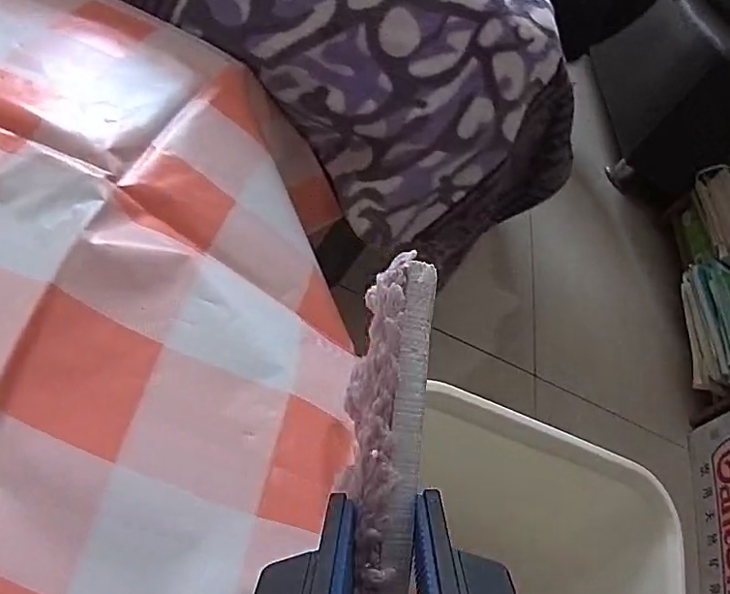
Does the pink foam strip seen at (387, 443) lie farther from the camera than the spot at pixel (243, 500)? Answer yes or no.
Answer: No
How far is the desk seen at (10, 327) from where the picture was taken? Use a full sentence.
Answer: The desk seen at (10, 327) lies at roughly 0.208 meters from the camera.
dist the pink foam strip seen at (387, 443) to the desk seen at (10, 327)? Use a full sentence.
Answer: The estimated distance from the desk seen at (10, 327) to the pink foam strip seen at (387, 443) is 0.173 meters.
camera to the spot at pixel (228, 26) distance pls
Use a full sentence.
Answer: The scene depth at the spot at pixel (228, 26) is 0.399 meters.
Of the spot at pixel (514, 522) and the spot at pixel (453, 251), which lies nearer to the camera? Use a full sentence.
Answer: Between the spot at pixel (514, 522) and the spot at pixel (453, 251), the one more in the foreground is the spot at pixel (514, 522).
Length of the straight line joining the spot at pixel (488, 171) and the spot at pixel (453, 251)? Use a full sentence.
Answer: The real-world distance between the spot at pixel (488, 171) and the spot at pixel (453, 251) is approximately 0.079 meters.
